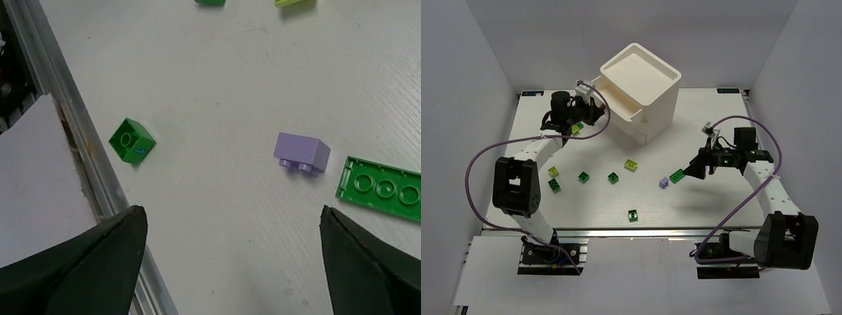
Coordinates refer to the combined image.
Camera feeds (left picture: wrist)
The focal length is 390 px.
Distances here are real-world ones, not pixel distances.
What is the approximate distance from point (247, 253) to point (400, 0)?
0.23 meters

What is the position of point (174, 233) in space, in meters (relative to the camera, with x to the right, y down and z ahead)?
(-0.032, 0.070, 0.355)

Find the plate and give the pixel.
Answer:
(388, 190)

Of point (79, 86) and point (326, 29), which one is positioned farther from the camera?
point (79, 86)

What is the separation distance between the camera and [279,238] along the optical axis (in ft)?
0.98

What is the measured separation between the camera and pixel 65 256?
9.7 cm

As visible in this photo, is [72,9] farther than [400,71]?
Yes

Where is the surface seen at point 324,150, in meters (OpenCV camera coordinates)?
(0.084, -0.005, 0.279)

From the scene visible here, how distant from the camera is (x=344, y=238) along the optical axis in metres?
0.11

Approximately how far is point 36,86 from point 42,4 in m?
0.12

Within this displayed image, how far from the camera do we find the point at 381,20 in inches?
11.43

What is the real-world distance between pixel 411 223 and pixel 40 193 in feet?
1.30

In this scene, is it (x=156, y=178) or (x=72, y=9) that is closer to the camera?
(x=156, y=178)

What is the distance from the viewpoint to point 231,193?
331mm

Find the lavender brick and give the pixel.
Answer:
(303, 151)

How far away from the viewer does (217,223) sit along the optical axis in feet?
1.09

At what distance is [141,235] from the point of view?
0.481 ft

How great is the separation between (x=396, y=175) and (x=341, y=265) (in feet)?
0.55

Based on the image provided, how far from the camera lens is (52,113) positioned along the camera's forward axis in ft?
1.60
